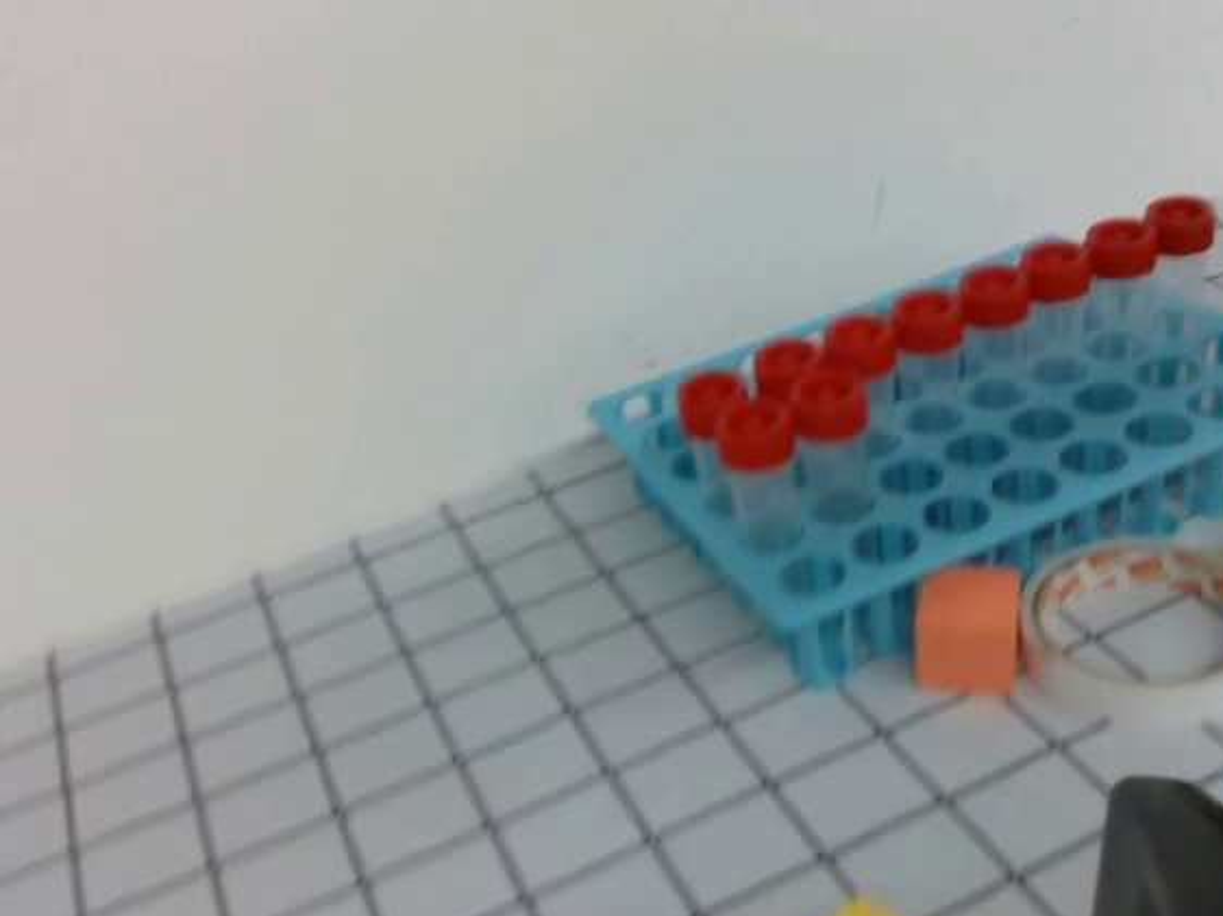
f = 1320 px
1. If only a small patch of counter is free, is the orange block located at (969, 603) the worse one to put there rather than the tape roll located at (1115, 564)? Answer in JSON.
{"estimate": "no"}
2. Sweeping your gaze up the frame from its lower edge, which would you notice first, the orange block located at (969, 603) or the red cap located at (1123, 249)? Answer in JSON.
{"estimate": "the orange block"}
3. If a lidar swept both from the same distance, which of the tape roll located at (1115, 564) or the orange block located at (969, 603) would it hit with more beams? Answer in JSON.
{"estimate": "the tape roll"}
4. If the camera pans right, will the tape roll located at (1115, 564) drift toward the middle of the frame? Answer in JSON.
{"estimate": "yes"}
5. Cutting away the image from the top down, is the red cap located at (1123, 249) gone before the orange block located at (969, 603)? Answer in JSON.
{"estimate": "yes"}
